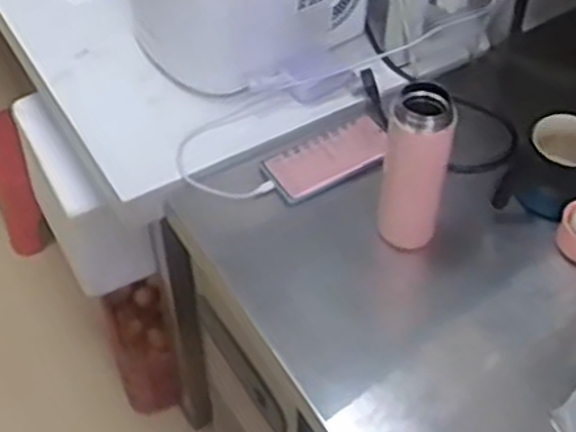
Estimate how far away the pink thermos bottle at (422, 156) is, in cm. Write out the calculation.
Endpoints: (429, 82), (400, 249)
Physical size: about 17.6 cm
Apparent size = sqrt((429 - 400)^2 + (249 - 82)^2) = 169 px
Focal length: about 870 px
Depth = focal length * physical size / apparent size = 870 * 17.6 / 169 = 90.6 cm
